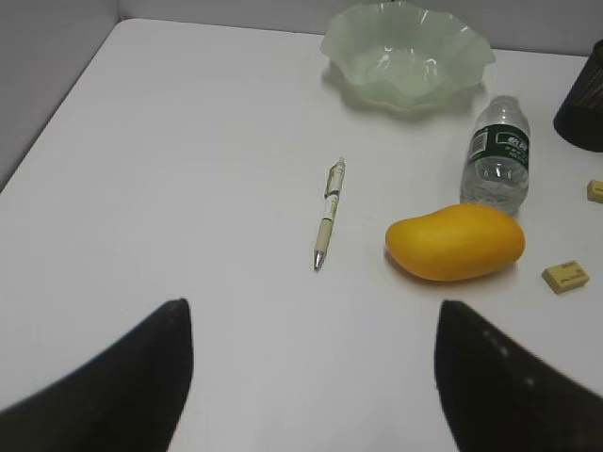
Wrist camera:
### Moving forward 60 centimeters along where it's aimed, does the hand stay short of the yellow eraser at column 566, row 277?
no

### For alignment with the mango, what lateral step should the arm take?
right by 12.9 centimeters

### Give the lateral move that would center the gripper on the yellow eraser at column 566, row 277.
right by 23.0 centimeters

### Determine whether the gripper is lined up with the pen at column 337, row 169 to a tolerance of 3 centimeters.
no

### How much distance separates the camera from the mango?
38.3 centimeters

### Along the approach axis, how far is the pen ahead of the jaws?
37.4 centimeters

